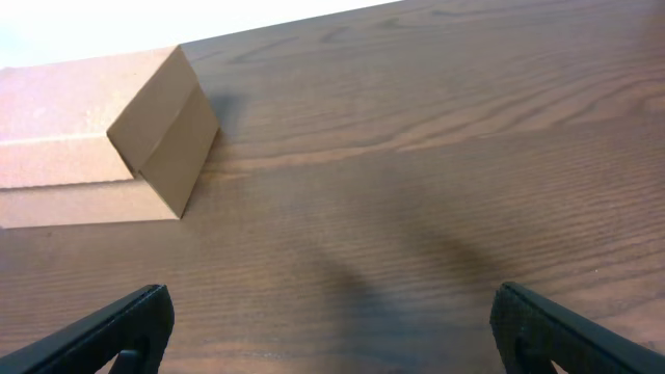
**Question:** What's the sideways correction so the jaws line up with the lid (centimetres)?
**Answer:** left by 18

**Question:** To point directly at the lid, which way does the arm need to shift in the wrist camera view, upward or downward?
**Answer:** up

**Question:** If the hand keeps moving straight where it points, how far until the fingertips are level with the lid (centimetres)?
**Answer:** 18

